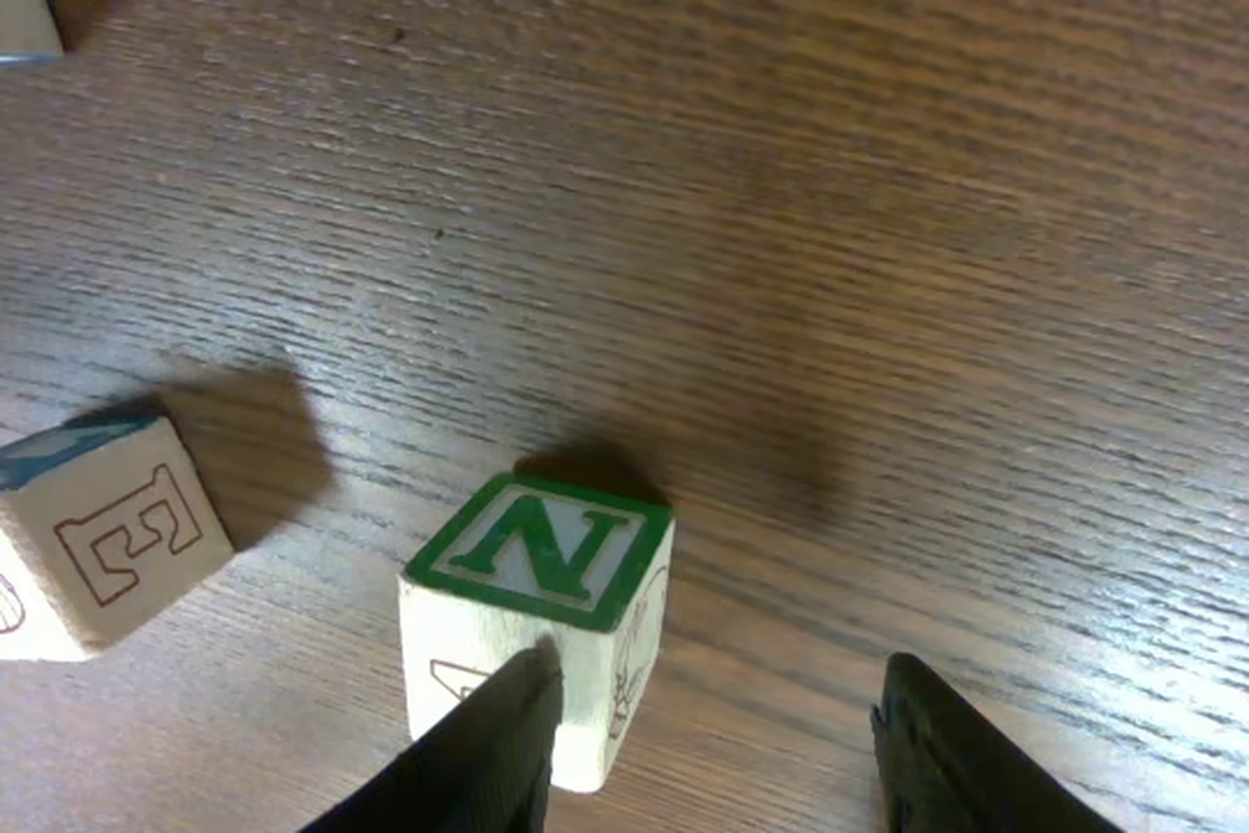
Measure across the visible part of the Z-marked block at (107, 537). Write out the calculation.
Actual size ≈ 3.7 cm
Endpoints: (107, 424), (107, 644)
Apparent size = 644 − 424 = 220 px
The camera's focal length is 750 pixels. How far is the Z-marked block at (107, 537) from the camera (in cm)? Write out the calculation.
Distance from the camera = focal length × actual size / apparent size = 750 × 3.7 / 220 = 12.6 cm
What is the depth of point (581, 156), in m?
0.10
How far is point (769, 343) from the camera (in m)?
0.10
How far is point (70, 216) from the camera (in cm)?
12.1
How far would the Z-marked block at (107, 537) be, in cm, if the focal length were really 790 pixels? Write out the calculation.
Distance from the camera = focal length × actual size / apparent size = 790 × 3.7 / 220 = 13.3 cm
